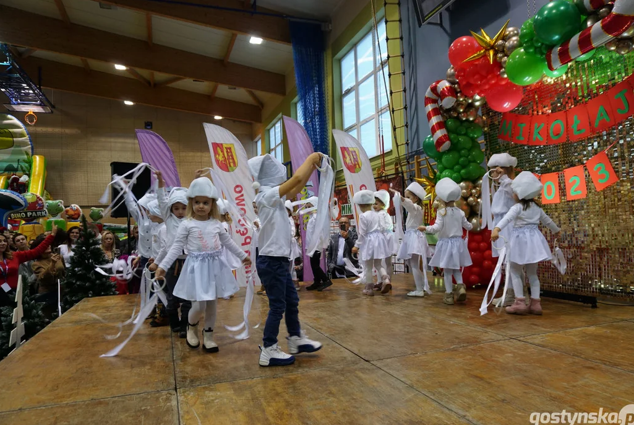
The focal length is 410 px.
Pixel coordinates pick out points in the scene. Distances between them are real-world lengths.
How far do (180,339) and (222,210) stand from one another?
216cm

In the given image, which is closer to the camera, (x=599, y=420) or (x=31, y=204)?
(x=599, y=420)

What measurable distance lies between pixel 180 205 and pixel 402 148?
587 centimetres

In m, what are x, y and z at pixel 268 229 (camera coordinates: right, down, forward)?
(-0.34, 0.12, 2.87)

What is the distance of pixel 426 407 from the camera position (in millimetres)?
1997

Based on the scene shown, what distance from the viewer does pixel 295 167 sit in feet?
27.9

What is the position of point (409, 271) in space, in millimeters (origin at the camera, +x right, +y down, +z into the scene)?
(1916, 1220, 8459)

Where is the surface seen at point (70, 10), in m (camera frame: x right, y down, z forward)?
(-7.18, -5.89, 12.02)

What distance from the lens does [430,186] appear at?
21.2 ft

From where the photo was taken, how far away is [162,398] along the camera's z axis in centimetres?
227

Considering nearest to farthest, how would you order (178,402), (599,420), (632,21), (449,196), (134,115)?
(599,420) < (178,402) < (632,21) < (449,196) < (134,115)

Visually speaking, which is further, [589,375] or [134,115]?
[134,115]

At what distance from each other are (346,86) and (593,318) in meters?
9.26

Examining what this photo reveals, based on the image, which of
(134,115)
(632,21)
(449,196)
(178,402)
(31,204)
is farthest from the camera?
(134,115)

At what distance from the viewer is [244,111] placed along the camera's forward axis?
59.6 feet

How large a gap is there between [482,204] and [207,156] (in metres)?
15.8

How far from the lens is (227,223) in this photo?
6226 millimetres

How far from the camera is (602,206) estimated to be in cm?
455

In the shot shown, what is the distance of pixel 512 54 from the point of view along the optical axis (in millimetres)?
4623

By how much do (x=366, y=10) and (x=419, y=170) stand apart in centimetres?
464

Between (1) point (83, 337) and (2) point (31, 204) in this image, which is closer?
(1) point (83, 337)

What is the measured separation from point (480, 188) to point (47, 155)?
17516 millimetres

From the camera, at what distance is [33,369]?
2.87m
